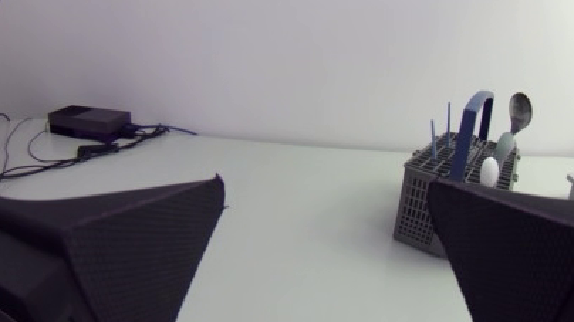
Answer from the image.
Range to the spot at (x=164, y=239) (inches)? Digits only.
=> 2.9
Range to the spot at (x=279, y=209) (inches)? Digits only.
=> 20.6
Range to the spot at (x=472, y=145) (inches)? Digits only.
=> 17.9
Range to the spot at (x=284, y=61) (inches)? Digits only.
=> 29.4
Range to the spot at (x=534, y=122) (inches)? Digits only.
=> 28.4
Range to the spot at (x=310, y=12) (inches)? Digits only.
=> 27.2
